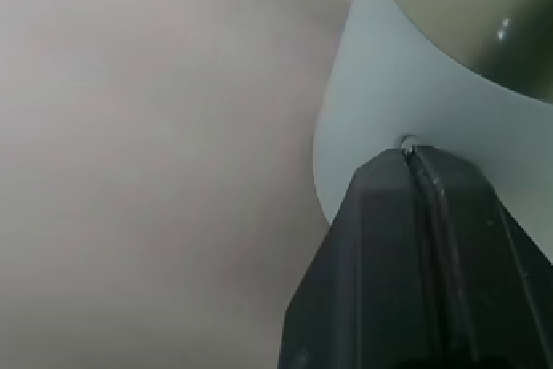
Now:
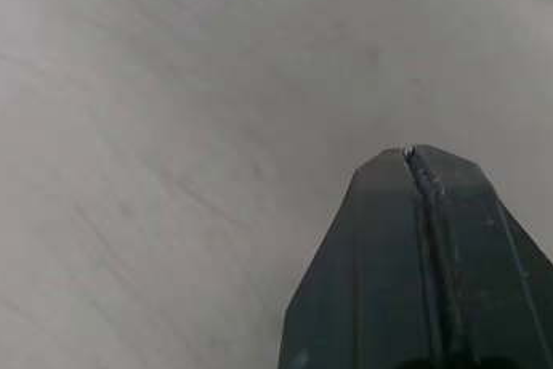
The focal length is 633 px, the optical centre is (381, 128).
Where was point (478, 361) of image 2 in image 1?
on the gripper
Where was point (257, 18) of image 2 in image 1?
out of view
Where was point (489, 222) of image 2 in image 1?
on the gripper
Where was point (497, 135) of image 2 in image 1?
out of view
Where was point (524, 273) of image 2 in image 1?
on the gripper
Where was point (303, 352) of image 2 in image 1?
on the gripper
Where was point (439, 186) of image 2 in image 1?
on the gripper
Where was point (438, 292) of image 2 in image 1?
on the gripper
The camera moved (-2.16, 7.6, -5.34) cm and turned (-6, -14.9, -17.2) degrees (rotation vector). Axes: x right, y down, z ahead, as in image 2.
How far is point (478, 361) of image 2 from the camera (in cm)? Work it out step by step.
Match in image 1: it moves with the camera, so can't triangulate
Estimated depth ≈ 5.7 cm
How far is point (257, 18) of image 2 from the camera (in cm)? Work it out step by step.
Match in image 1: out of view, so can't triangulate
Estimated depth ≈ 14.8 cm
